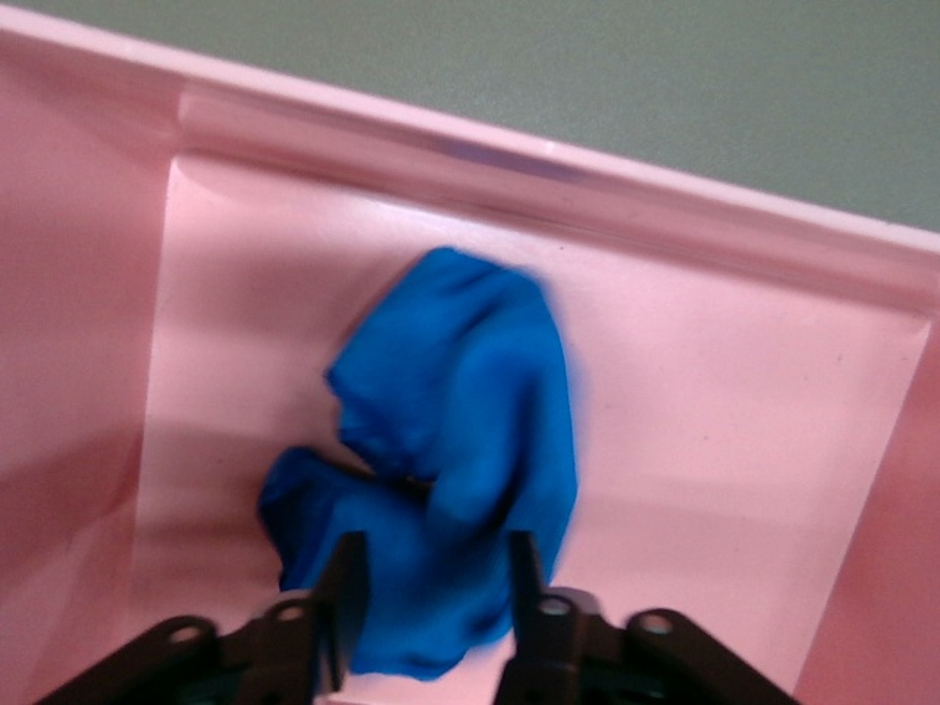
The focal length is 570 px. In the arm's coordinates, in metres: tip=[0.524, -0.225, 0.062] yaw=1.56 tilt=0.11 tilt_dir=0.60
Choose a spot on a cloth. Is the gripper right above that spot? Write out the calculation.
Cloth: at (434, 551)
Where the gripper would land: (436, 561)
Gap right in the picture ≈ 0.000 m
Gap up in the picture ≈ 0.004 m
Picture right, in the arm's axes = (cos(yaw), sin(yaw)) = (cos(1.56), sin(1.56)) = (0.011, 1.000)
Picture up, in the arm's axes = (-sin(yaw), cos(yaw)) = (-1.000, 0.011)
Move = gap right · picture right + gap up · picture up = 0.000 · (0.011, 1.000) + 0.004 · (-1.000, 0.011) = (-0.004, 0.000) m
Target = tip + move = (0.524, -0.225) + (-0.004, 0.000) = (0.520, -0.225) m
Length of the move = √((-0.004)² + 0.000²) = 0.004 m
Lined up (within 0.02 m)? 0.004 < 0.02, so yes
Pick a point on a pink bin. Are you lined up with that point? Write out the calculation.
Pink bin: at (705, 426)
Where the gripper would land: (436, 561)
Gap right in the picture ≈ 0.106 m
Gap up in the picture ≈ 0.019 m
Picture right, in the arm's axes = (cos(yaw), sin(yaw)) = (cos(1.56), sin(1.56)) = (0.011, 1.000)
Picture up, in the arm's axes = (-sin(yaw), cos(yaw)) = (-1.000, 0.011)
Move = gap right · picture right + gap up · picture up = 0.106 · (0.011, 1.000) + 0.019 · (-1.000, 0.011) = (-0.018, 0.106) m
Target = tip + move = (0.524, -0.225) + (-0.018, 0.106) = (0.506, -0.119) m
Length of the move = √((-0.018)² + 0.106²) = 0.108 m
Lined up (within 0.02 m)? 0.108 ≥ 0.02, so no
